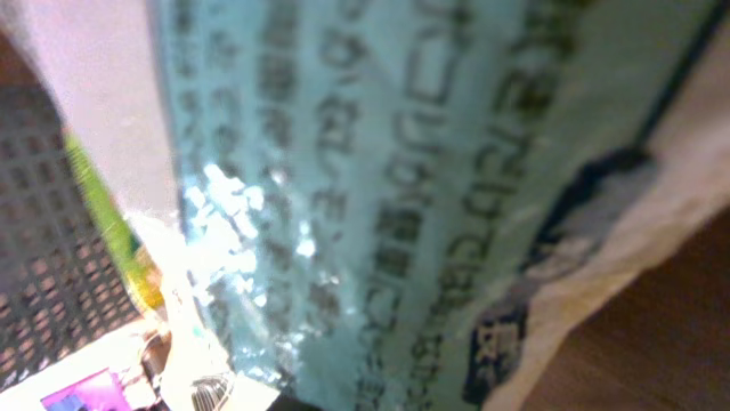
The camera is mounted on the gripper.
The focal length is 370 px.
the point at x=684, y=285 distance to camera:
6.1 cm
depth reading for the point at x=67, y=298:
49.8 cm
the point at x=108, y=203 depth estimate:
20.5 cm
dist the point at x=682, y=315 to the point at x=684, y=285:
0.6 cm
